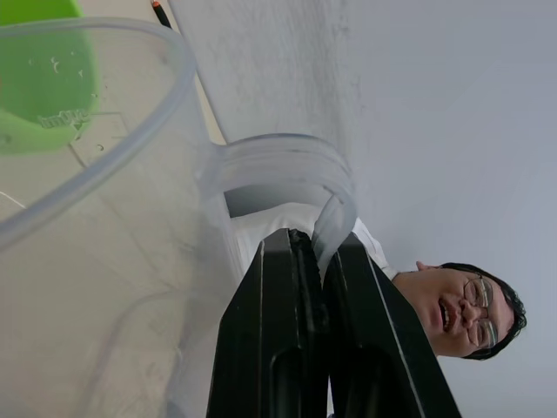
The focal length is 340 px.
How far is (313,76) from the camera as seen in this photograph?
631 mm

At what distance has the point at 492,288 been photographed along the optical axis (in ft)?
2.186

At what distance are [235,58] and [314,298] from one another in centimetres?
62.9

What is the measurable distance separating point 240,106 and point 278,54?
138 millimetres

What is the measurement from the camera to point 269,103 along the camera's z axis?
26.91 inches

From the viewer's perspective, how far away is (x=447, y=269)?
2.338ft

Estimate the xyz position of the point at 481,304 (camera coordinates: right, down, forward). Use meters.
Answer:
(0.396, 0.189, 0.656)

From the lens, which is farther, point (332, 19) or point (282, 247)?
point (332, 19)

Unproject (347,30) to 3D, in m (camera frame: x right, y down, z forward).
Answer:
(0.120, -0.304, 0.582)

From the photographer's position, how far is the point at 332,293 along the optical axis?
0.067 metres

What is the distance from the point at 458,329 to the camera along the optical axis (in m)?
0.656

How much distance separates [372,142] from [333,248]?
0.677 m

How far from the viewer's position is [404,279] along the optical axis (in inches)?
28.00

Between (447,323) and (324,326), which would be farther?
(447,323)

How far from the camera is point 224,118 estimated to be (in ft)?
2.389

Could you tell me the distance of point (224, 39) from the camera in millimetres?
599

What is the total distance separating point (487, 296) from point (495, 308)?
27 mm

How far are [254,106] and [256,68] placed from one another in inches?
3.28

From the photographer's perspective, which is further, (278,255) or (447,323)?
(447,323)

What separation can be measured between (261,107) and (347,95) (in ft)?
0.566

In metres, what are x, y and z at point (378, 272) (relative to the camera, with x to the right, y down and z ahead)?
(0.020, 0.013, 0.068)
